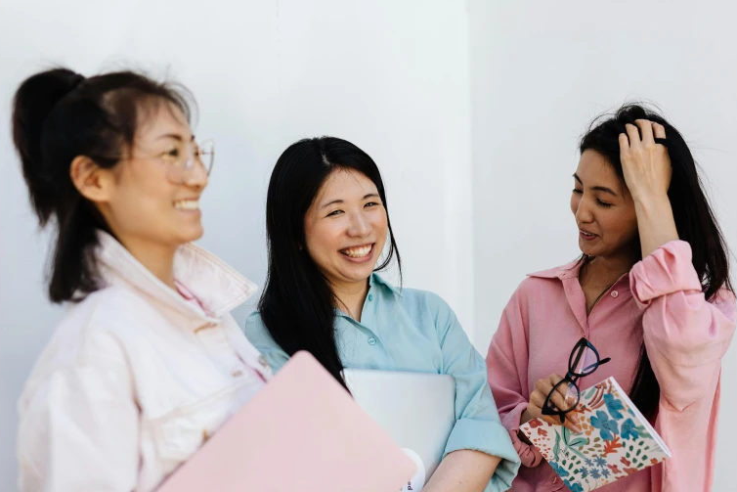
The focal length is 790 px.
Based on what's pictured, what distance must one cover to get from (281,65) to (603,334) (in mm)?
1086

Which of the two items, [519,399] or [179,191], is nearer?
[179,191]

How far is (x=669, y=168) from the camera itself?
1.54m

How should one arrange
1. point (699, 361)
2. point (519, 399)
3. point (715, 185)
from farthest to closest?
point (715, 185) → point (519, 399) → point (699, 361)

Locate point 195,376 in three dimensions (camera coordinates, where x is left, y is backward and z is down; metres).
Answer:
(0.23, -1.06, 0.17)

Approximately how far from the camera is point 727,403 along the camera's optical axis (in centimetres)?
219

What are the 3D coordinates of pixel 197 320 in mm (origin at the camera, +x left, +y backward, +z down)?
(242, -1117, 106)

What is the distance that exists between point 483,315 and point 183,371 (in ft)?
5.90

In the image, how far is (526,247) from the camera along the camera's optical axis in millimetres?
2616

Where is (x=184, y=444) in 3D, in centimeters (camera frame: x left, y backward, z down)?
(24, -101, 26)

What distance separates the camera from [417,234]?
2541mm

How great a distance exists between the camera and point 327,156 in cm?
157

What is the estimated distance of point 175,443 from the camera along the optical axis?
1.01 meters

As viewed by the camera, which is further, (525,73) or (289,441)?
(525,73)

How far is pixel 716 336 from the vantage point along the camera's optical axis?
141cm

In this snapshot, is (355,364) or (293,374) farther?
(355,364)

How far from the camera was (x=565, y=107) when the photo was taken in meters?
2.50

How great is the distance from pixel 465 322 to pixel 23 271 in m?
1.60

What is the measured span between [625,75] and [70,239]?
5.91 feet

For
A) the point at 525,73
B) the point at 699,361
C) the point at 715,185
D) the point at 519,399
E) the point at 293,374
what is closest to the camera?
the point at 293,374

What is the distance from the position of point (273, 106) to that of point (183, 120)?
0.97 metres

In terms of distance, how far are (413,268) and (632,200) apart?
41.3 inches

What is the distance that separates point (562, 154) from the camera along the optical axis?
2520mm
